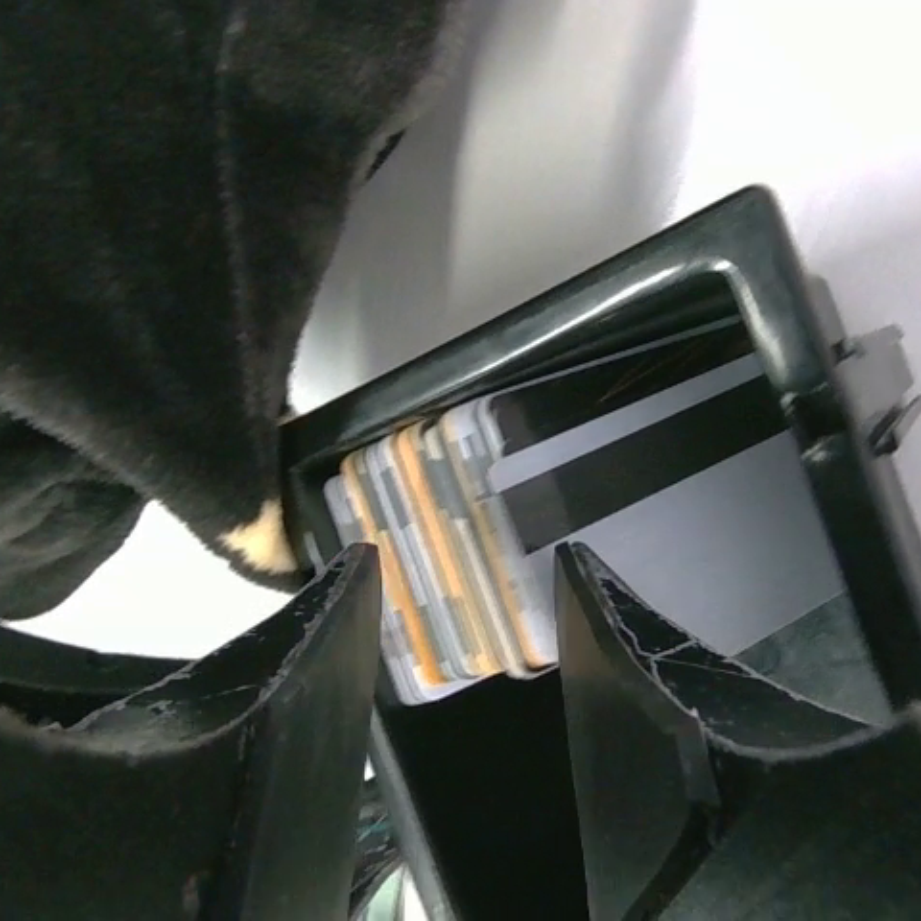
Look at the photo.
What's the fingertip-to-target distance if the target is the black open-topped box seen at 469,753 (m)? Round it.
Around 0.06 metres.
